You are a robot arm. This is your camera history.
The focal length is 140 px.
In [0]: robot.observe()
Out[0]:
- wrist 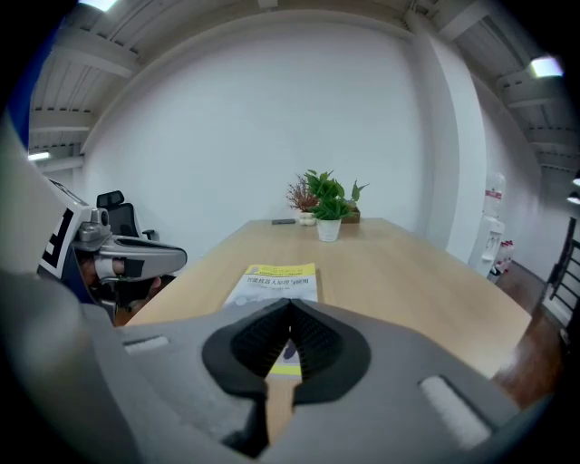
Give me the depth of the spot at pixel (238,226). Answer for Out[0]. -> 1053 mm
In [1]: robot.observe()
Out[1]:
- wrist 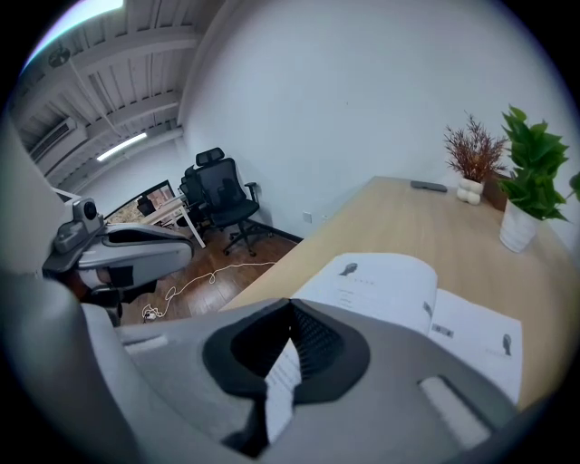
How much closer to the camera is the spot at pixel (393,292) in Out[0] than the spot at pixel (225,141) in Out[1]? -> 1196 mm
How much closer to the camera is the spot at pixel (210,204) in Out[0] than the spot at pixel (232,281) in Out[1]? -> 289 mm
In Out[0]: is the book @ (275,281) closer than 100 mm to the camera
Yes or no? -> No
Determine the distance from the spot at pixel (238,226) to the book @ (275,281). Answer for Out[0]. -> 843 mm
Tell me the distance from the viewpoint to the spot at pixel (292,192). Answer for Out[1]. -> 1180 mm
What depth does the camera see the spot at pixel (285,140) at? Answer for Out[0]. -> 830 mm
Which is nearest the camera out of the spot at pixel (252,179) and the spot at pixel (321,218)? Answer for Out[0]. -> The spot at pixel (321,218)
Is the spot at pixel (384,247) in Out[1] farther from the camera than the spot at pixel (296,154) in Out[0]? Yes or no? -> No
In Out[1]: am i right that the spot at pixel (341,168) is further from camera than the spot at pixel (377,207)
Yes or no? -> Yes
